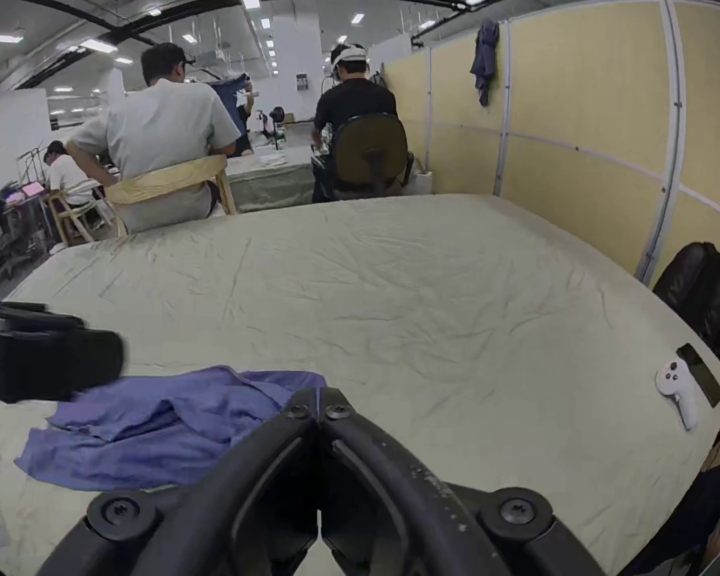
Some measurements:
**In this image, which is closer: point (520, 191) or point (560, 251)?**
point (560, 251)

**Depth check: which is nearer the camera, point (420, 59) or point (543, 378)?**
point (543, 378)

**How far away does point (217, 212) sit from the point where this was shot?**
112cm

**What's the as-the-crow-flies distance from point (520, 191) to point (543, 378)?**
131cm

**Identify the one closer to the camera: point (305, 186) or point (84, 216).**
point (305, 186)

